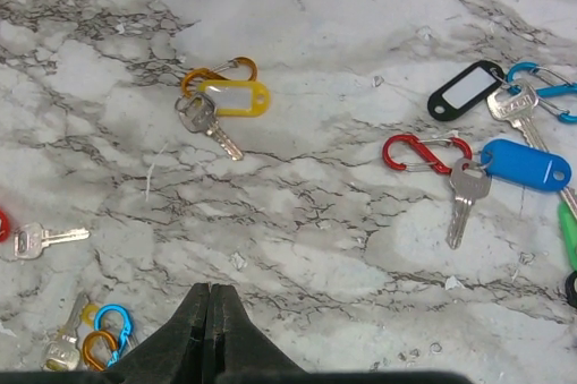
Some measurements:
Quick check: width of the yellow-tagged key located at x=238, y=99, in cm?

2.2 centimetres

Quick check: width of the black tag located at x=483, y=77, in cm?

2.1 centimetres

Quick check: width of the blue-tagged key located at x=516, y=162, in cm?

2.1 centimetres

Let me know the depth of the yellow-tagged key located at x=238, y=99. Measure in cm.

29.1 centimetres

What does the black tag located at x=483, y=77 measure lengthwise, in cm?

5.0 centimetres

